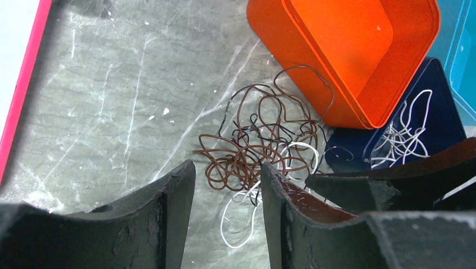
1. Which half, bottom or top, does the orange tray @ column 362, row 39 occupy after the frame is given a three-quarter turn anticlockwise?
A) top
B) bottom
B
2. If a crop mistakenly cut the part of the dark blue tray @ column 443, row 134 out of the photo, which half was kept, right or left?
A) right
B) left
B
